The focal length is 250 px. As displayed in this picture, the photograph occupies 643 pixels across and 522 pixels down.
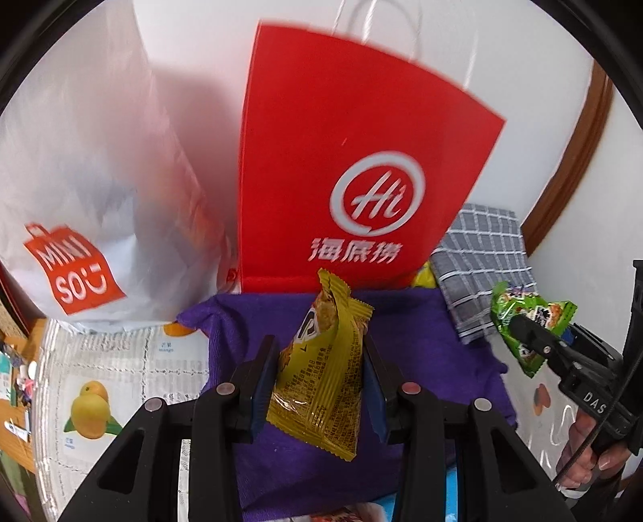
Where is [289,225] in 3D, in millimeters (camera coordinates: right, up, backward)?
(-22, 45, -202)

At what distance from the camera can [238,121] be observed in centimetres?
21.6

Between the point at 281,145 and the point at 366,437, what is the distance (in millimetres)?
258

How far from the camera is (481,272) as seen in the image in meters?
0.33

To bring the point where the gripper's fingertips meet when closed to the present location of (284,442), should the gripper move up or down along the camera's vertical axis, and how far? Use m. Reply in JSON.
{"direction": "down", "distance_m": 0.113}

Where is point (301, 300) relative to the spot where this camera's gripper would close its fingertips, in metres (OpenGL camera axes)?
(-0.016, 0.012, -0.131)

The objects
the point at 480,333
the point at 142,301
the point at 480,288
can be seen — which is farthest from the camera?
the point at 480,288

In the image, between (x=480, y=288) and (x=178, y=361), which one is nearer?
(x=178, y=361)

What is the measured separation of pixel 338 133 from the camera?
0.14 metres

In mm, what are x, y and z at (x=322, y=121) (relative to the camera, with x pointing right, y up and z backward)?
(4, 101, -136)

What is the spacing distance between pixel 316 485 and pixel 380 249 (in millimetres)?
237

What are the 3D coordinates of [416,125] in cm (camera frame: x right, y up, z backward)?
(7.4, 11.4, -14.6)

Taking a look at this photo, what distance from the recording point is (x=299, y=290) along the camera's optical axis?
27.0 cm

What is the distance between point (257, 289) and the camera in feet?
0.84

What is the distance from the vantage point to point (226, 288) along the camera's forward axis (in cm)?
27.6

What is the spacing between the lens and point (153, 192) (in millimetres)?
133

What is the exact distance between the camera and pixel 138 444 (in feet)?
0.15

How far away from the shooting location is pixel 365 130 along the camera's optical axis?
0.14m

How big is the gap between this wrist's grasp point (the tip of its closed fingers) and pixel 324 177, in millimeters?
117

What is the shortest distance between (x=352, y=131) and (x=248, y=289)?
7.20 inches

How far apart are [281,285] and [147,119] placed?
0.665 ft

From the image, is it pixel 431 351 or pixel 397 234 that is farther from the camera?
pixel 431 351

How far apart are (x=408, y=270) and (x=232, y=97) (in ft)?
0.93

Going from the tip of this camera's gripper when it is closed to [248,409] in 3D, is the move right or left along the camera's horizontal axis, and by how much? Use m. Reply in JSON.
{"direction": "left", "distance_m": 0.021}

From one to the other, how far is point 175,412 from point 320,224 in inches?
7.00

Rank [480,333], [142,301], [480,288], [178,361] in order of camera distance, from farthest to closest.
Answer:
1. [480,288]
2. [480,333]
3. [178,361]
4. [142,301]

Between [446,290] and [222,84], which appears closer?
[222,84]
